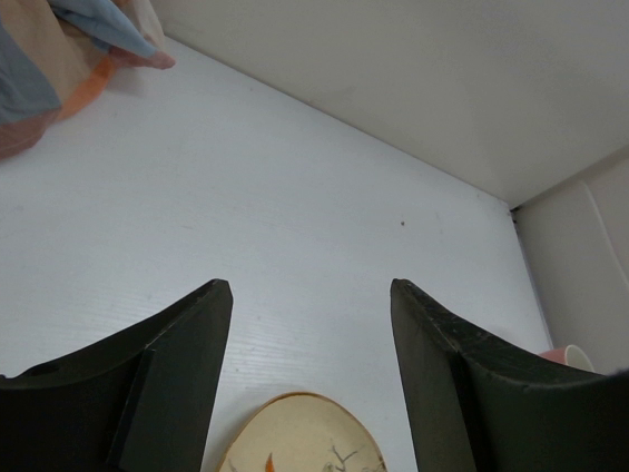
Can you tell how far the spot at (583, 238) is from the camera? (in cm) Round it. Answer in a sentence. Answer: It's 86 cm away.
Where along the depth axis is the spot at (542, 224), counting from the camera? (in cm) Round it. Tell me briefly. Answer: Somewhere near 94 cm.
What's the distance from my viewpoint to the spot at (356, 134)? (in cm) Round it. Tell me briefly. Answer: Roughly 73 cm from the viewpoint.
